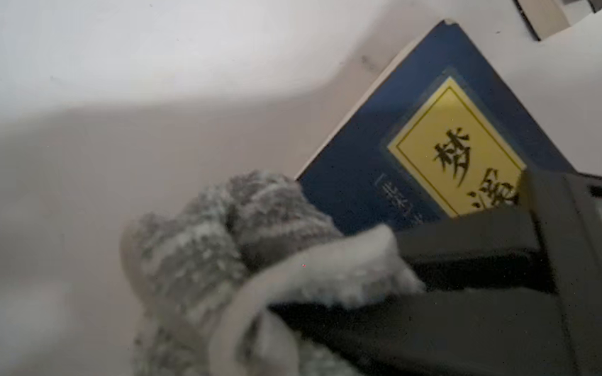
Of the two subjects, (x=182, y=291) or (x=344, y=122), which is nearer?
(x=182, y=291)

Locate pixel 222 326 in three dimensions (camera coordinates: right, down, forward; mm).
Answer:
(-14, 24, 90)

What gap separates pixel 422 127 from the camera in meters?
0.155

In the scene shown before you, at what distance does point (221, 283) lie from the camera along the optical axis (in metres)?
0.095

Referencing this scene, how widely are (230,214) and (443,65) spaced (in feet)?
0.312

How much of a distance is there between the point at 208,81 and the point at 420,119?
0.069 meters

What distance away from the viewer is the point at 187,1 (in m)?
0.145

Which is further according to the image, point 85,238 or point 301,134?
point 301,134

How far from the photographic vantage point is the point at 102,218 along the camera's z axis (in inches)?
5.16

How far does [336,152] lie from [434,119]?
3.6cm

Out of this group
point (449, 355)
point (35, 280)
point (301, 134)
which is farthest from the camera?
point (301, 134)

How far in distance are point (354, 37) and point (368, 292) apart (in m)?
0.100

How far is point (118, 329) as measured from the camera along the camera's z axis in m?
0.131

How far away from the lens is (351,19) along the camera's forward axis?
0.548ft

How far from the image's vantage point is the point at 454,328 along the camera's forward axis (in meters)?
0.084

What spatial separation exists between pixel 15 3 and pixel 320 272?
0.108 meters

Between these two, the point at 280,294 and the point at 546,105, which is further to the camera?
the point at 546,105

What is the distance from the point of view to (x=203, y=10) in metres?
0.146

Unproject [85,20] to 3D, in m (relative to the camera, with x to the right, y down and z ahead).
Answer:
(-0.061, -0.045, 0.134)

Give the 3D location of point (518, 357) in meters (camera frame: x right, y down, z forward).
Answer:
(0.034, 0.025, 0.075)

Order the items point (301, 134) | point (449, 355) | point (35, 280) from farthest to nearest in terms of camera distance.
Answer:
point (301, 134) → point (35, 280) → point (449, 355)

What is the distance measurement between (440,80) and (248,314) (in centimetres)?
10.6

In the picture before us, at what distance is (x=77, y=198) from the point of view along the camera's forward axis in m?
0.129
